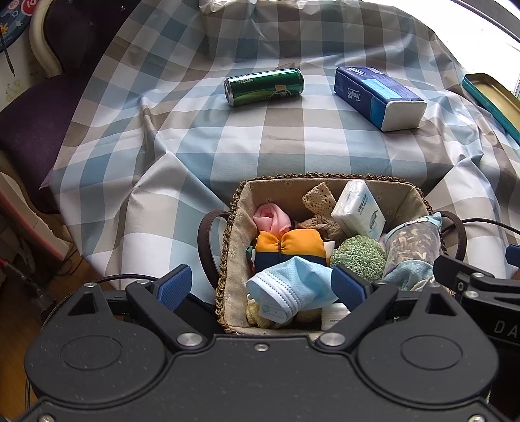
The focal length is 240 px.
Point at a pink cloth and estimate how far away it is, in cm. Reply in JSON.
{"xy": [271, 219], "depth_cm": 29.1}
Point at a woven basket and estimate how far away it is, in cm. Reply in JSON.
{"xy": [227, 246], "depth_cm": 24.2}
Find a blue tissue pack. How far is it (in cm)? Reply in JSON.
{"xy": [378, 94], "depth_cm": 31.9}
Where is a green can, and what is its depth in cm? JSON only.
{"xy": [265, 86], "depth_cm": 39.4}
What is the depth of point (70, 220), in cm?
34.0
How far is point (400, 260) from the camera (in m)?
0.189
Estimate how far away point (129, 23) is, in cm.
42.0
